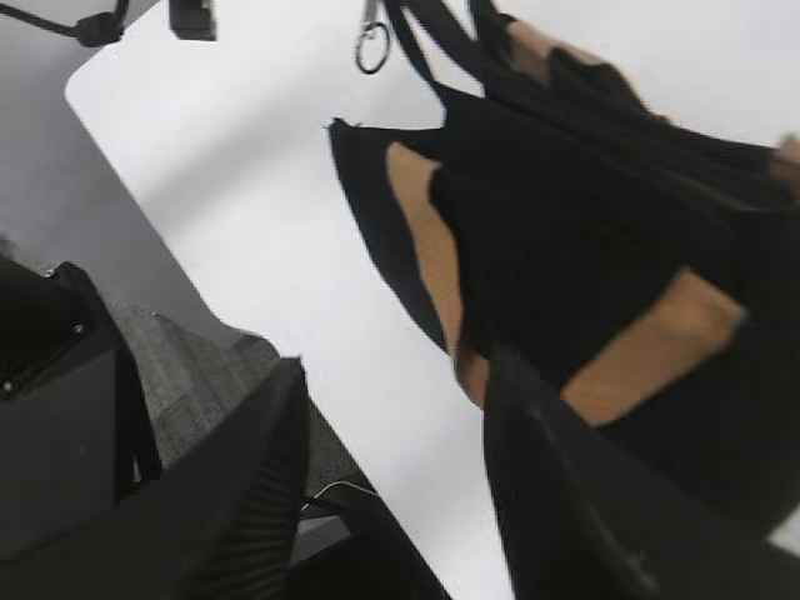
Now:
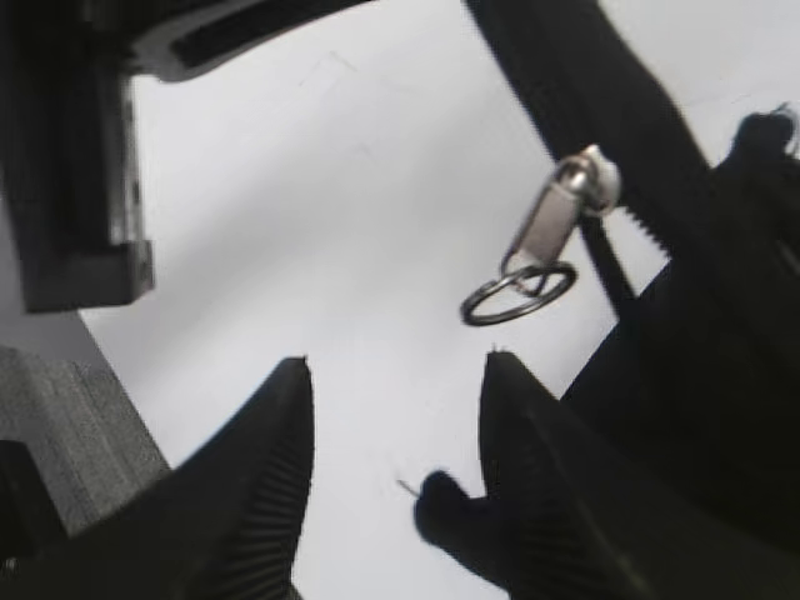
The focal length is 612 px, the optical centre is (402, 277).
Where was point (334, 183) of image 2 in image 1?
[322, 102]
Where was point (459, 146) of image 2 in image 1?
[407, 77]
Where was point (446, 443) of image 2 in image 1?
hidden
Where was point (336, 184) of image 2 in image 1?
[324, 103]
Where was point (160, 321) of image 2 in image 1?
[194, 195]
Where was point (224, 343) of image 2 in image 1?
[238, 205]
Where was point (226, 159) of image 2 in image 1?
[249, 89]
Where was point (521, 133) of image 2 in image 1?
[448, 68]
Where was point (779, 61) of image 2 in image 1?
[610, 23]
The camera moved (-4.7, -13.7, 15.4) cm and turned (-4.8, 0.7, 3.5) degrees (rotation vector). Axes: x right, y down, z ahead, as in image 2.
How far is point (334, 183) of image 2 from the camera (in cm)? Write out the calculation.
Match in image 1: (322, 102)
Lens distortion: small
Without the rotation = (322, 102) rotated by (4.8, -0.7, -3.5) degrees = (300, 50)
Shift in y = 50 - 183 = -133 px
Pixels from centre = 50 - 277 = -227 px
Depth = (focal length × move down - pixels from centre × move ahead) / shift = (612 × (-13.7) - (-227) × 15.4) / (-133) = (-8384.4 - (-3495.8)) / (-133) = -4888.6 / (-133) = 36.8 cm
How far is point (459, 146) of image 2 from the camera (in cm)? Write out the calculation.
Match in image 1: (407, 77)
Lens distortion: small
Without the rotation = (407, 77) rotated by (4.8, -0.7, -3.5) degrees = (385, 19)
Shift in y = 19 - 146 = -127 px
Pixels from centre = 19 - 277 = -258 px
Depth = (focal length × move down - pixels from centre × move ahead) / shift = (612 × (-13.7) - (-258) × 15.4) / (-127) = (-8384.4 - (-3973.2)) / (-127) = -4411.2 / (-127) = 34.7 cm
